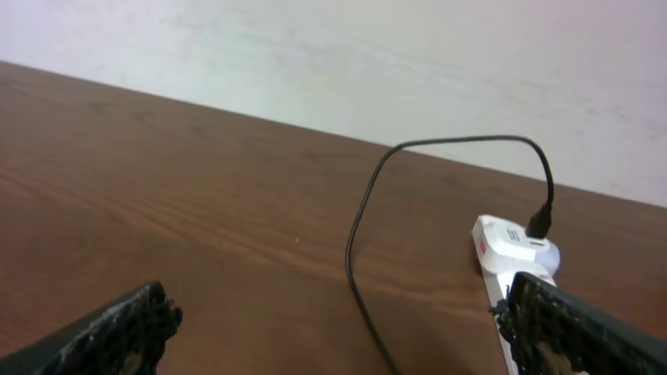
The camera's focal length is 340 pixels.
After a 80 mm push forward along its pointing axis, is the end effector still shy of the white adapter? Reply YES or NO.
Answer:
YES
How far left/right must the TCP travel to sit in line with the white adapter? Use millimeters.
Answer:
172 mm to the right
